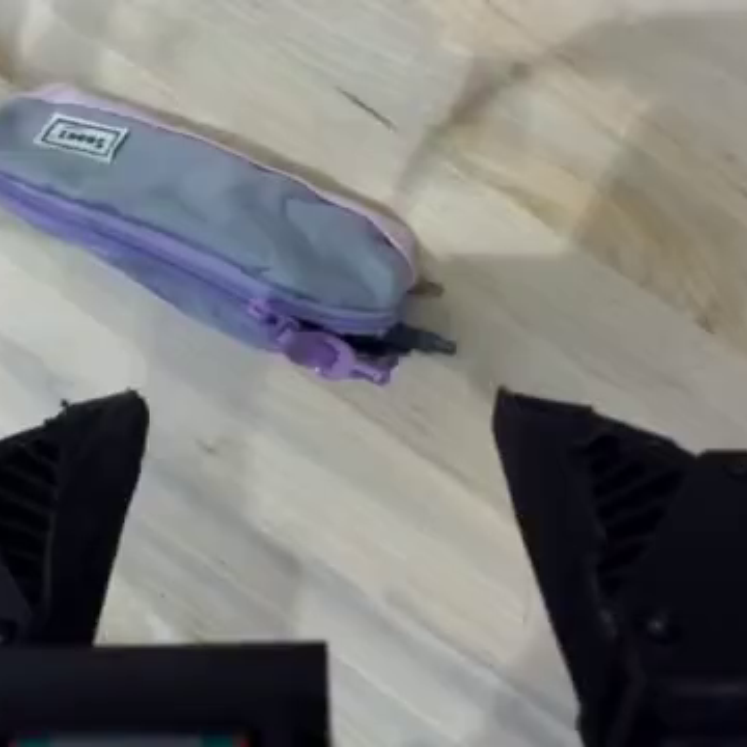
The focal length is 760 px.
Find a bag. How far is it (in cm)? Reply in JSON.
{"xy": [194, 208], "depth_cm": 33.2}
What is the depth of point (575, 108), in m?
0.337
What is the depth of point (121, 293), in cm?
42.9
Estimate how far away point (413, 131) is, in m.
0.358
